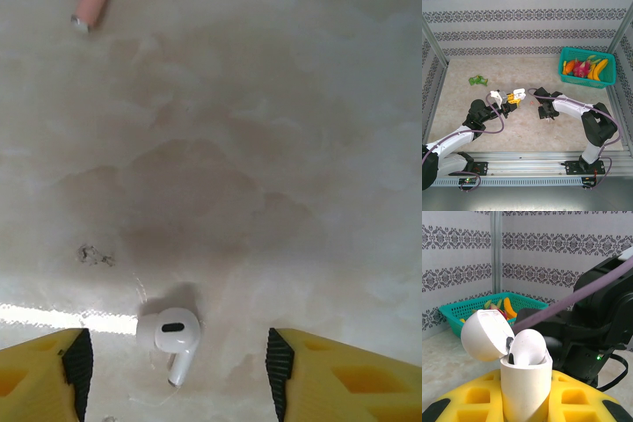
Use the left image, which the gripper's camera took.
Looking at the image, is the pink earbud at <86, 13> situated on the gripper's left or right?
Going by the photo, left.
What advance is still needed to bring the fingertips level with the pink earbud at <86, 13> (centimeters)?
About 4.5 cm along the axis.
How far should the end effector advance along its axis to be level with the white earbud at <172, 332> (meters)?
0.018 m forward.
